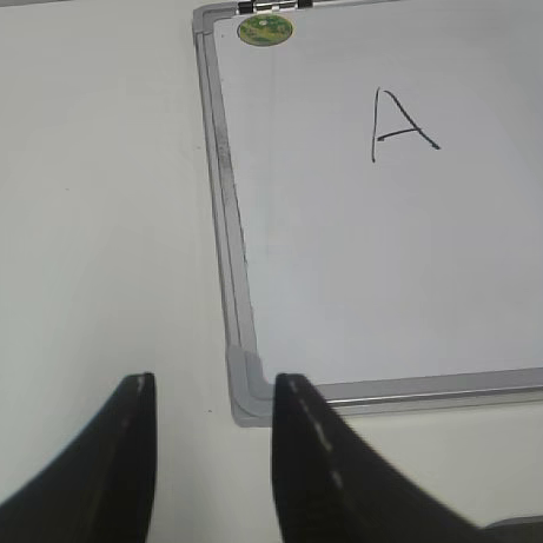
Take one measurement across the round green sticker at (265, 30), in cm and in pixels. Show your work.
Physical span ≈ 5.9 cm
Opposite edges: (238, 30), (292, 30)
Span in the image = 292 − 238 = 54 px
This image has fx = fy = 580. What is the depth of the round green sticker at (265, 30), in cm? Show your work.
Depth = focal length × physical span / span in the image = 580 × 5.9 / 54 = 63.4 cm
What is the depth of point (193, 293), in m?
0.442
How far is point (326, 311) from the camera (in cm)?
42.2
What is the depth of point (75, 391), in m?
0.396
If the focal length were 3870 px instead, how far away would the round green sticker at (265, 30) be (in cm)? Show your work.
Depth = focal length × physical span / span in the image = 3870 × 5.9 / 54 = 422.8 cm
